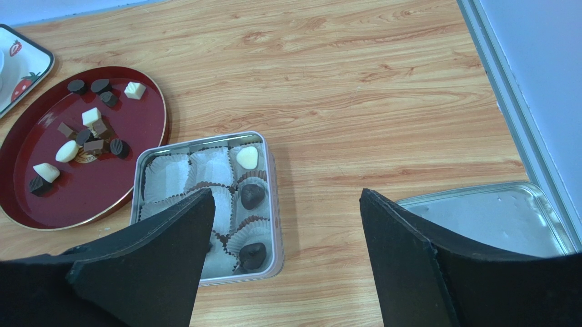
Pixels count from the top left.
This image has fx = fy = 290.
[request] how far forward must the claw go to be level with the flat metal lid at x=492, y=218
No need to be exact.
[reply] Around 9 cm to go.
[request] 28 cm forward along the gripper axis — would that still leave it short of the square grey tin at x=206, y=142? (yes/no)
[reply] No
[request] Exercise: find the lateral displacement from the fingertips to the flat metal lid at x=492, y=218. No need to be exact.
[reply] Something like 25 cm to the right.
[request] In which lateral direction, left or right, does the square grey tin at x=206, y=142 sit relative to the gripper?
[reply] I'm going with left.
